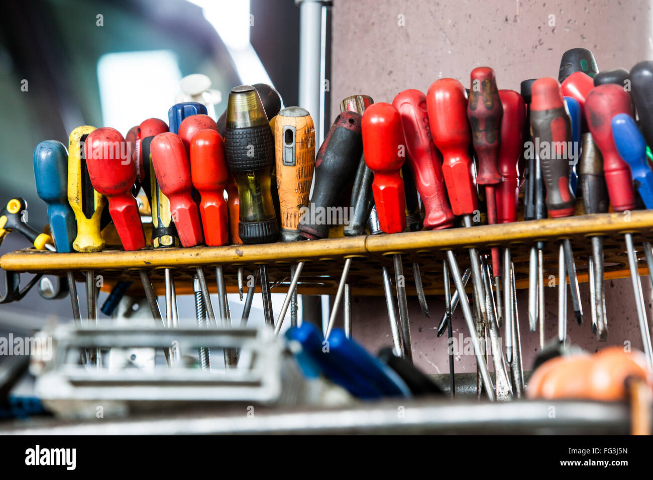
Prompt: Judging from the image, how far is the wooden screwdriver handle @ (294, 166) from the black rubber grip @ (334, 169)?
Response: 3.4 cm or so.

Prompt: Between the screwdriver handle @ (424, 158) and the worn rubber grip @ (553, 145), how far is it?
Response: Roughly 10.5 cm.

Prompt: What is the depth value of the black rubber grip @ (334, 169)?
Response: I'd say 77.1 cm.

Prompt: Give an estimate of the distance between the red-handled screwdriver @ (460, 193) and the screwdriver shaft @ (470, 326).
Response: Around 10.4 cm.

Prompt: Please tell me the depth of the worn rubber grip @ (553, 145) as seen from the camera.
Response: Roughly 69.3 cm.

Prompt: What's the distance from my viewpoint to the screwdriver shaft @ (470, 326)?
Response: Close to 71.7 cm.

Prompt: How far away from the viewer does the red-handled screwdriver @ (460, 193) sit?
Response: 73.3 cm or so.

